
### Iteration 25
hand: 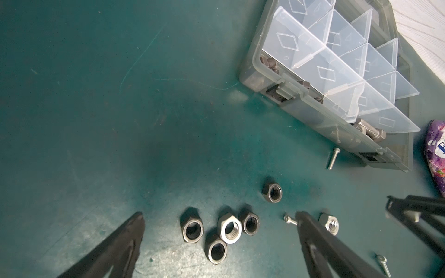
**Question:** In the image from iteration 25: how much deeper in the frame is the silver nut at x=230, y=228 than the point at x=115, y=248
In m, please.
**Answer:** 0.10 m


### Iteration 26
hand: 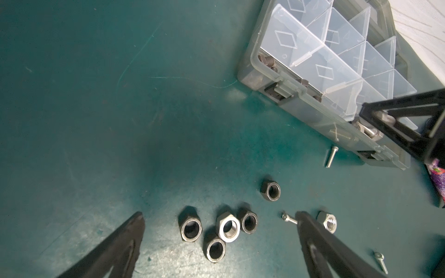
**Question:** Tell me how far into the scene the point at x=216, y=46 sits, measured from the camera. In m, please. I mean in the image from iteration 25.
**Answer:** 0.20 m

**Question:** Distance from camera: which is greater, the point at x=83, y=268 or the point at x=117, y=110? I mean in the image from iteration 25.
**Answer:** the point at x=117, y=110


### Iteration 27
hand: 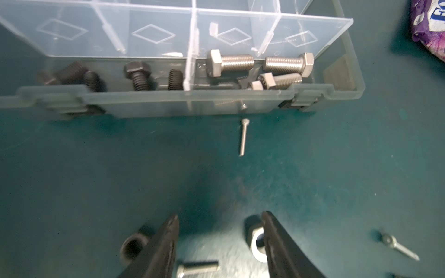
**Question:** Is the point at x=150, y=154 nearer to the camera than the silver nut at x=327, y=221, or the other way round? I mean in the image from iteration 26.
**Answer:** the point at x=150, y=154

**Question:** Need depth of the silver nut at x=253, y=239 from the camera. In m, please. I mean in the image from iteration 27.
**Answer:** 0.14 m

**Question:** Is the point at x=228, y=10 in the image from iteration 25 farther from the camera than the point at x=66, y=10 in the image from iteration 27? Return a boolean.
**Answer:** true

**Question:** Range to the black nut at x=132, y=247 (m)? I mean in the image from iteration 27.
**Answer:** 0.12 m

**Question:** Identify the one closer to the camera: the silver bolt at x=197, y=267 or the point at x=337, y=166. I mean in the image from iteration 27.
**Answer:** the silver bolt at x=197, y=267

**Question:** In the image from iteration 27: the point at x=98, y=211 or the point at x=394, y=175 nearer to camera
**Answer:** the point at x=98, y=211

